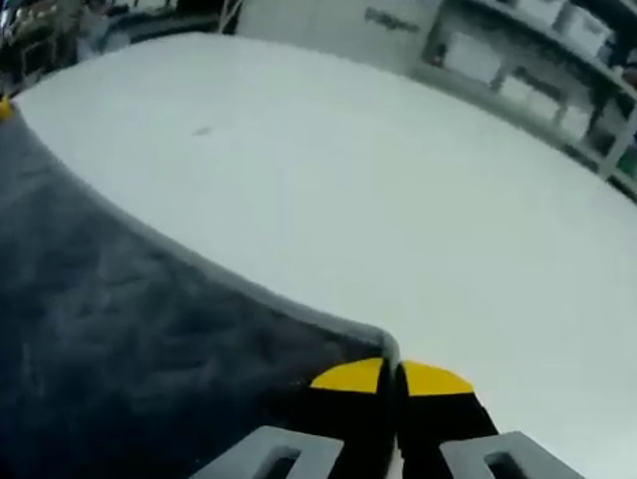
pixel <561, 166>/the shelving at <585, 52> closer to camera	pixel <561, 166>
range to the white table at <449, 216>	21.4 cm
deeper of pixel <513, 81> and pixel <610, 193>	pixel <513, 81>
camera range to pixel <187, 43>	60.5 cm
depth of pixel <334, 158>	24.8 cm
estimated 3D distance, the shelving at <585, 52> to the white table at <449, 216>	180.8 cm
lens-to-pixel <316, 32> distance	200.0 cm
